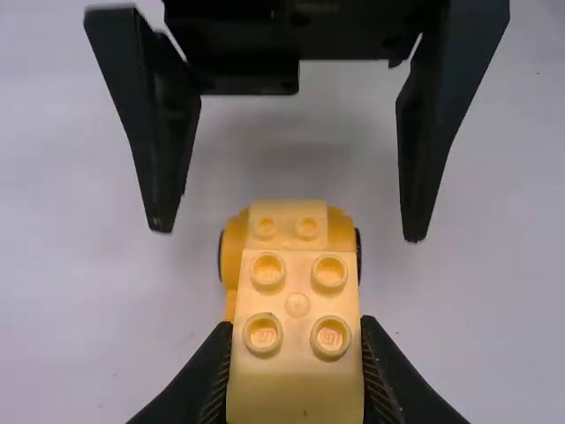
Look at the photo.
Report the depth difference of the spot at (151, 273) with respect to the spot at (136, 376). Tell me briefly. by 1.0 inches
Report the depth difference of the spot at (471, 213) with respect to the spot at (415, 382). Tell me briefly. by 4.6 inches
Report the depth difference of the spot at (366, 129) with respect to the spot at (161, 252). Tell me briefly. by 1.5 inches
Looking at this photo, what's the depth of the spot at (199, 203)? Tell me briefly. 7.5 inches, roughly.
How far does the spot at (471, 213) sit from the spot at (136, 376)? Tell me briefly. Just about 7.0 inches.
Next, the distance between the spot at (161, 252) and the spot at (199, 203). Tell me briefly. Looks like 1.3 inches.
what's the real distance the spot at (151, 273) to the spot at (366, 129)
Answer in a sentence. It's about 5.8 inches.
